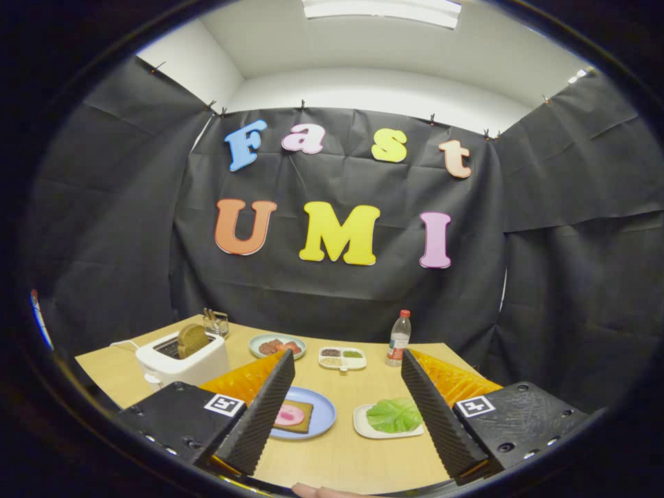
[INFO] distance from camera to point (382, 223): 1037 millimetres
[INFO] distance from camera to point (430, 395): 75 millimetres
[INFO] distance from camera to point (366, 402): 424 millimetres
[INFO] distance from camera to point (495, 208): 952 millimetres
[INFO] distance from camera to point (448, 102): 1085 millimetres
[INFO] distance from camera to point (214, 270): 1008 millimetres
